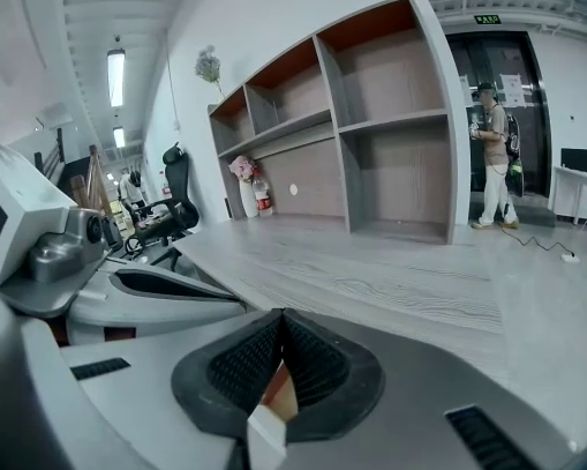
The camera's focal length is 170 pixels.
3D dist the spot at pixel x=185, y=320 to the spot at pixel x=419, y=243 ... 43.8 cm
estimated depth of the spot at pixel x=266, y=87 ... 53.5 cm
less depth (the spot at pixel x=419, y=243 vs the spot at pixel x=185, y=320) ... the spot at pixel x=185, y=320
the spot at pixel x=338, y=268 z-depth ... 33.5 cm
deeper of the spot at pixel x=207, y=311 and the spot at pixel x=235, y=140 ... the spot at pixel x=235, y=140
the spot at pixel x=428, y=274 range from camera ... 25.7 cm
